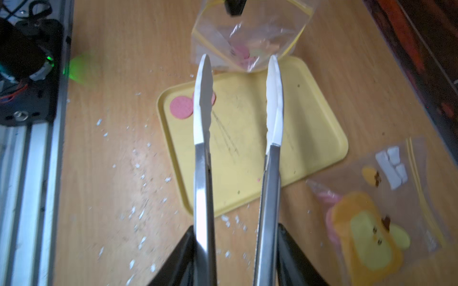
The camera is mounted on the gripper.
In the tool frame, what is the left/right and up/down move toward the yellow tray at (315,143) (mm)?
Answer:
154mm to the right, 49mm down
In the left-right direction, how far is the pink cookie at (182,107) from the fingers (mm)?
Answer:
92mm to the left
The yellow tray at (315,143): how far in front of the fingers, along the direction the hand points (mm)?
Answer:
206mm
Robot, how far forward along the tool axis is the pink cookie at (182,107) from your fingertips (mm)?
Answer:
222mm
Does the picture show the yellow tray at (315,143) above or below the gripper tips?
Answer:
above
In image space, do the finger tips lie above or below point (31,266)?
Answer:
above
